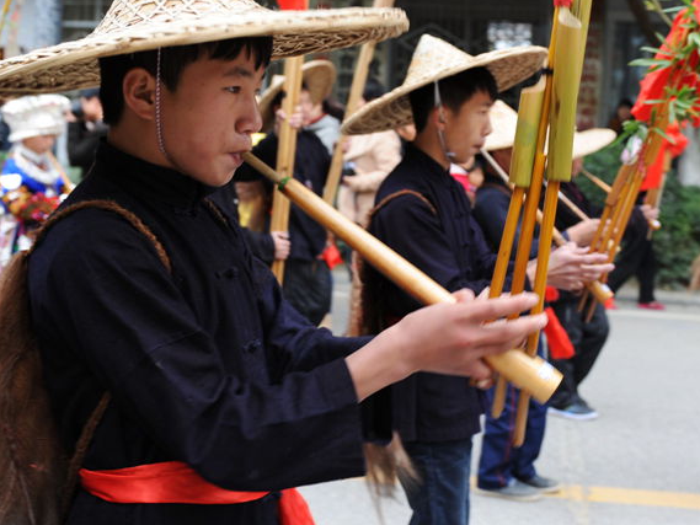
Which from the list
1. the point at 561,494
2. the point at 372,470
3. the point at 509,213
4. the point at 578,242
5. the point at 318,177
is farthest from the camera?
the point at 318,177

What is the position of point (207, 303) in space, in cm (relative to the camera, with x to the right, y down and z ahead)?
(-22, 6, 174)

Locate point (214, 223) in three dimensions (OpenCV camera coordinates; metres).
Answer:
(-0.23, -0.07, 1.86)

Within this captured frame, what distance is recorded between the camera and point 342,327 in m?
8.39

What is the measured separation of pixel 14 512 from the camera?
71.7 inches

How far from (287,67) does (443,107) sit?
79cm

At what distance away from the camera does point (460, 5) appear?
14976 millimetres

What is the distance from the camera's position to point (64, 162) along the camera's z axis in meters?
14.4

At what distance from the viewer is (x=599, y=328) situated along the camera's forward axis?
17.9 feet

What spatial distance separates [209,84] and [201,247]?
267 millimetres

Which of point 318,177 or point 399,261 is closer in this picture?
point 399,261

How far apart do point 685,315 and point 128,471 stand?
8235mm

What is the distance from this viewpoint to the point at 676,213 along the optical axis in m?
10.3

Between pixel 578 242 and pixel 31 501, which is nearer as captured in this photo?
pixel 31 501

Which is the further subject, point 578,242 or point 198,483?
point 578,242

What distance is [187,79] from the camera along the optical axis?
5.39 ft

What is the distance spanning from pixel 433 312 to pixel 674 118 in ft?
5.12

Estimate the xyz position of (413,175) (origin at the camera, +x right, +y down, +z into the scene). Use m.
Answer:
(0.18, -0.25, 3.15)

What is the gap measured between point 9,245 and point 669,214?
21.8 ft

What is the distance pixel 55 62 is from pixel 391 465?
4.40 feet

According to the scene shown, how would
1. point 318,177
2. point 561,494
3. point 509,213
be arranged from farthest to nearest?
point 318,177, point 561,494, point 509,213

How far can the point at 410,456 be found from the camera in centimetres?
297

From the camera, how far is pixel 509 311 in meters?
1.49
